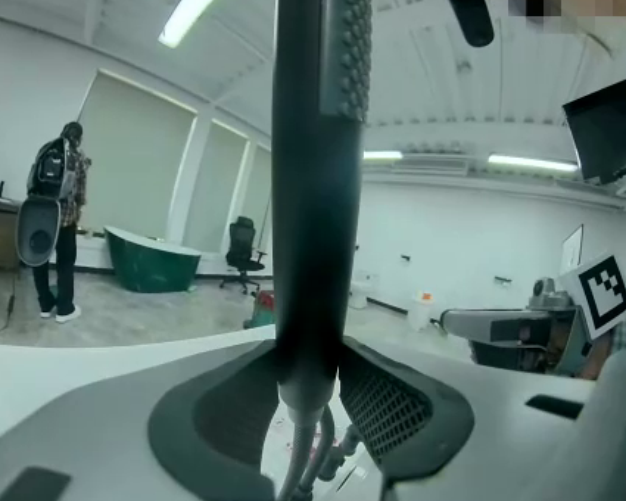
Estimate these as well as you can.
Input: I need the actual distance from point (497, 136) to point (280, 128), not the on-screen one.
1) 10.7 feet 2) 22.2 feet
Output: 1)
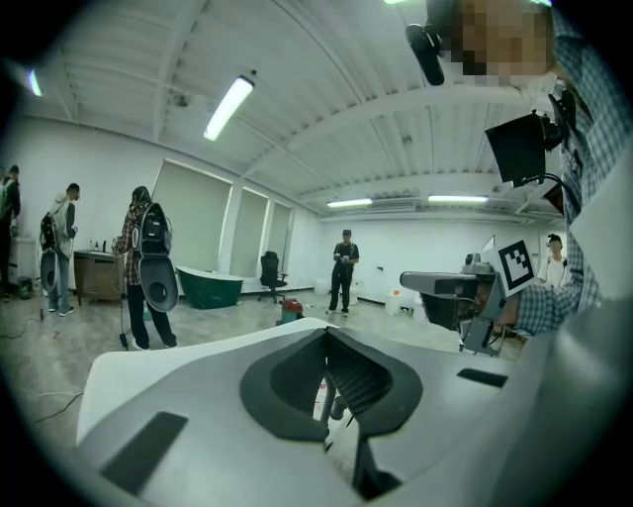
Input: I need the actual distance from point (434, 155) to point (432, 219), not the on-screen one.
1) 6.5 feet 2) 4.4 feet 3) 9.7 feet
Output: 1)
